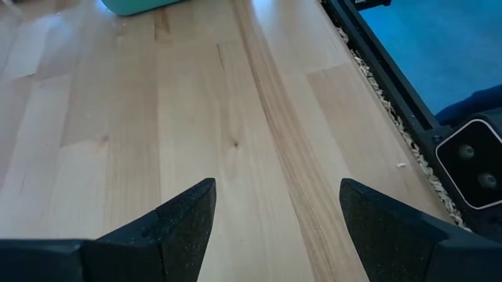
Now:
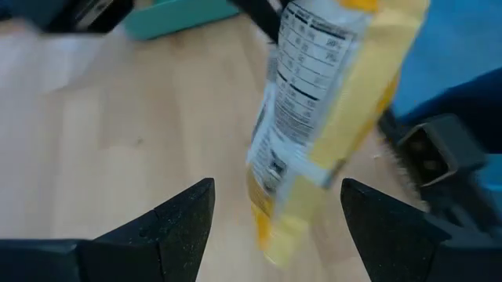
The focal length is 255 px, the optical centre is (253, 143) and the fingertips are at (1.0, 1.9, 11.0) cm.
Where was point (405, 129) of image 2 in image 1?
[442, 129]
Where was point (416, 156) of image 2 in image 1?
[462, 166]
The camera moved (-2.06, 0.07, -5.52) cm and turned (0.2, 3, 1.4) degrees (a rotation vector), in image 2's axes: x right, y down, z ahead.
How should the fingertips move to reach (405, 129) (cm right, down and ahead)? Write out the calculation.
Match in image 1: (442, 129)
Lens distortion: small
With the camera's turn undone = (442, 129) rotated by (-0.2, -3, -1.4) degrees = (422, 126)
Parallax in x = 422 − 405 = 17 px
Pixels from centre = 422 − 253 = 169 px
Depth = (focal length × move right − pixels from centre × move ahead) / parallax = (255 × (-2.06) − 169 × (-5.52)) / 17 = (-525.3 − (-932.88)) / 17 = 407.58 / 17 = 24.0 cm
Right of the camera = (x − centre x) × depth / focal length = (405 − 253) × 24.0 / 255 = 14.3 cm
Down from the camera = (y − centre y) × depth / focal length = (129 − 143) × 24.0 / 255 = -1.3 cm
Offset = (right, down, depth) − fingertips = (14.3, -1.3, 24.0) − (1.0, 1.9, 11.0) = (13.3, -3.2, 13.0) cm
Is that point where the fingertips would close? no
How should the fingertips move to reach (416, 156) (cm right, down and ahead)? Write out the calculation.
Match in image 1: (462, 166)
Lens distortion: small
With the camera's turn undone = (462, 166) rotated by (-0.2, -3, -1.4) degrees = (441, 161)
Parallax in x = 441 − 416 = 25 px
Pixels from centre = 441 − 253 = 188 px
Depth = (focal length × move right − pixels from centre × move ahead) / parallax = (255 × (-2.06) − 188 × (-5.52)) / 25 = (-525.3 − (-1037.76)) / 25 = 512.46 / 25 = 20.5 cm
Right of the camera = (x − centre x) × depth / focal length = (416 − 253) × 20.5 / 255 = 13.1 cm
Down from the camera = (y − centre y) × depth / focal length = (156 − 143) × 20.5 / 255 = 1.0 cm
Offset = (right, down, depth) − fingertips = (13.1, 1.0, 20.5) − (1.0, 1.9, 11.0) = (12.1, -0.9, 9.5) cm
Is that point where the fingertips would close? no
